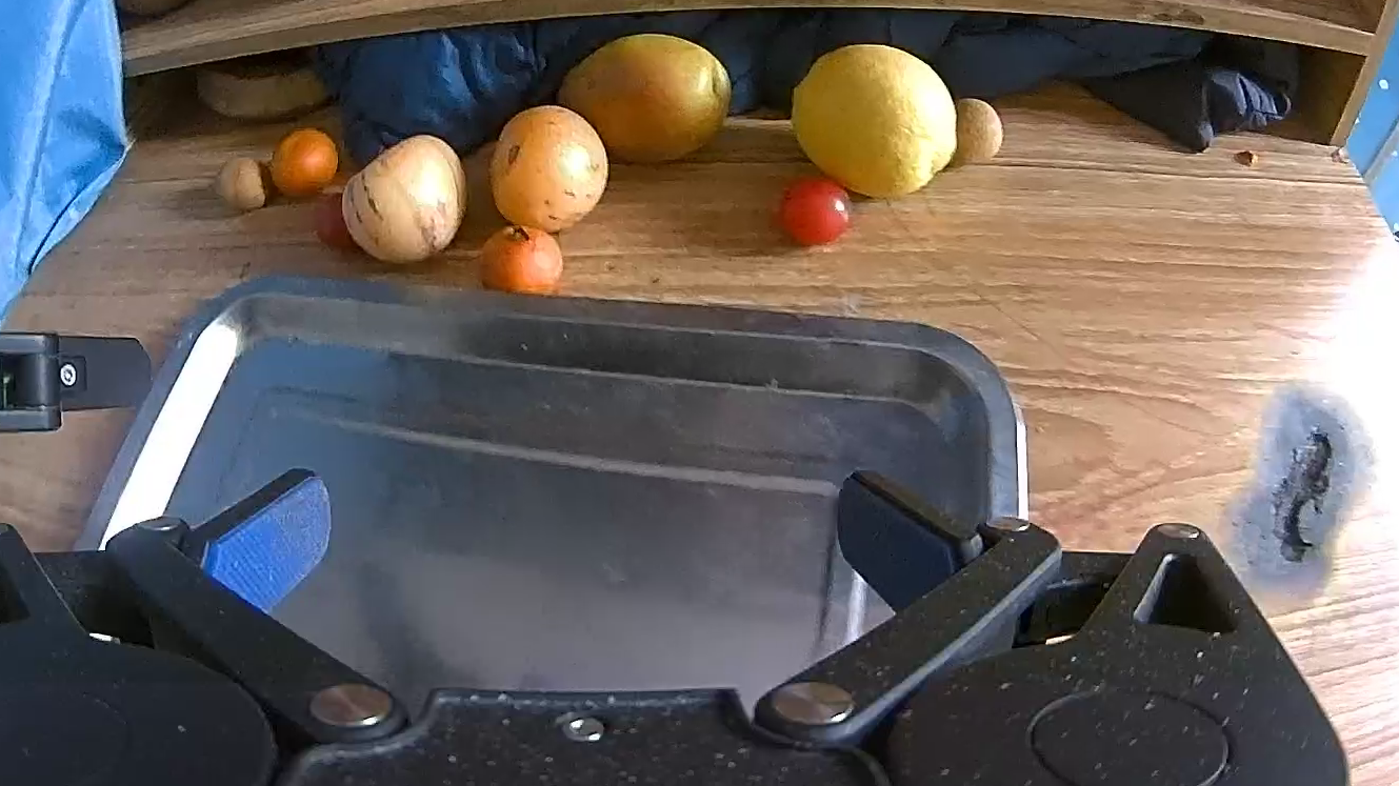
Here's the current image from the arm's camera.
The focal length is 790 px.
<question>which one's actually smaller, the small red tomato at 816,212 or the yellow lemon at 868,112?</question>
<answer>the small red tomato</answer>
<question>Is the steel tray at 571,491 located up or down from the small red tomato at 816,212, as seen in the picture?</question>
<answer>down</answer>
<question>Does the steel tray at 571,491 need to move down or up in the image so that it reaches the yellow lemon at 868,112?</question>
<answer>up</answer>
<question>hey, in this photo is the steel tray at 571,491 on the left or right side of the small red tomato at 816,212?</question>
<answer>left</answer>
<question>Seen from the wrist camera, is moving the steel tray at 571,491 toward the yellow lemon at 868,112 a move to the right or to the left?</question>
<answer>right</answer>
